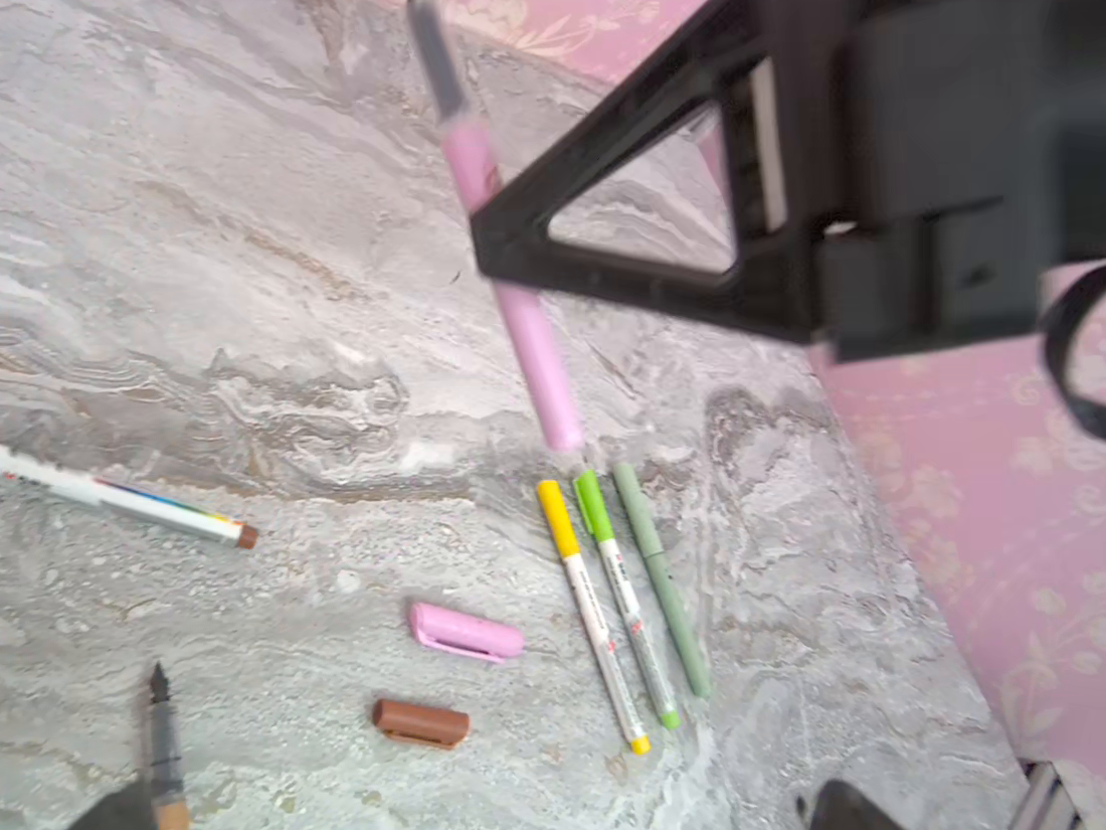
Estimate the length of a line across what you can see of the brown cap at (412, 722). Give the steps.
True span ~ 4.2 cm
Opposite edges: (373, 716), (466, 732)
Apparent span = sqrt((466 - 373)**2 + (732 - 716)**2) = 94 px
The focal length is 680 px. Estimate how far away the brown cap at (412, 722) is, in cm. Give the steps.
Depth = focal length * true span / apparent span = 680 * 4.2 / 94 = 30.4 cm
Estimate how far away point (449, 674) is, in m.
0.31
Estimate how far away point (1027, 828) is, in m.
0.55
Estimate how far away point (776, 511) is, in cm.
53.7
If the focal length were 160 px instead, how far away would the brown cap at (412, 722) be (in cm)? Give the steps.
Depth = focal length * true span / apparent span = 160 * 4.2 / 94 = 7.1 cm
